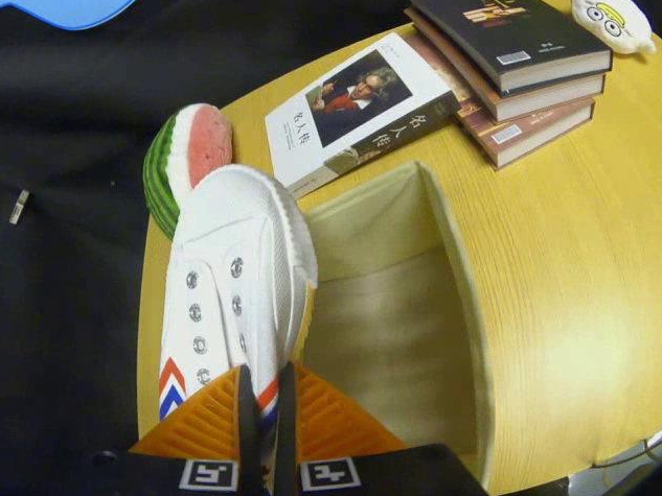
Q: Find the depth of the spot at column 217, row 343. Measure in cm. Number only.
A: 14.6
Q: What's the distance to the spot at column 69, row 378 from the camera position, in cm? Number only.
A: 62.2
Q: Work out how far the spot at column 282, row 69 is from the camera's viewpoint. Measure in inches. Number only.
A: 25.7
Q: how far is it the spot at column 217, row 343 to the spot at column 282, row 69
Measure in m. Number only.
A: 0.711
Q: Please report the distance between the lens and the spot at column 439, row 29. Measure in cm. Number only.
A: 36.9
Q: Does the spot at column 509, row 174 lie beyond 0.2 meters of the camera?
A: yep
